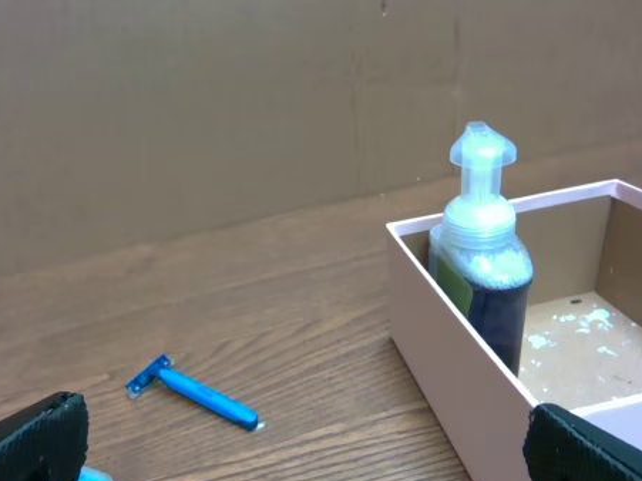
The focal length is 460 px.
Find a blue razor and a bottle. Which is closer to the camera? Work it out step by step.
Blue razor: pixel (191, 389), depth ≈ 33.6 cm
Bottle: pixel (481, 265), depth ≈ 27.2 cm
Depths: 27.2 < 33.6
Closer to the camera: bottle
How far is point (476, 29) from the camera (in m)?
0.58
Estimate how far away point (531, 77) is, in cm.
63.5
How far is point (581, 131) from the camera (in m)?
0.70
